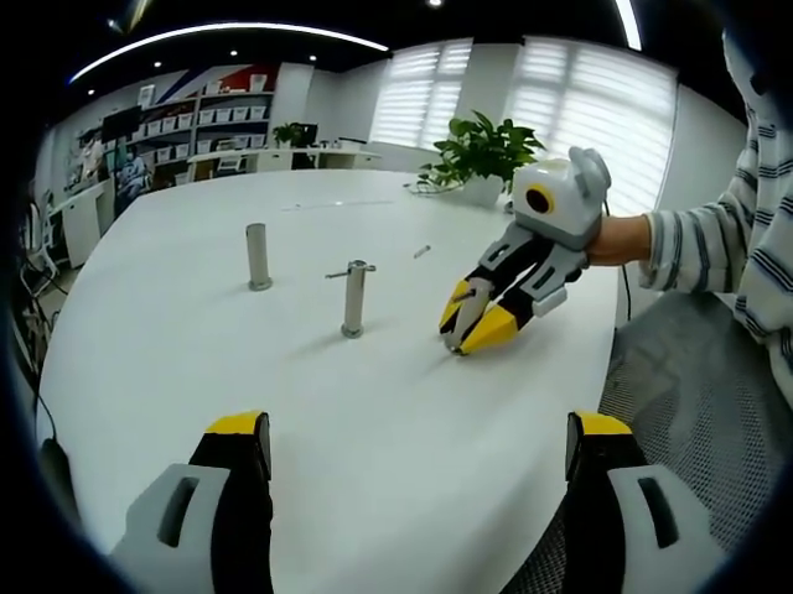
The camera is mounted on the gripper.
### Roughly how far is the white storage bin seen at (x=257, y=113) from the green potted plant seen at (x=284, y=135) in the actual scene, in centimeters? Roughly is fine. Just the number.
200

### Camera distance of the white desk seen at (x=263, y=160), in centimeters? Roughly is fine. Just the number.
214

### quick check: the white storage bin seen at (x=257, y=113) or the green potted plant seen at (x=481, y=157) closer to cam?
green potted plant

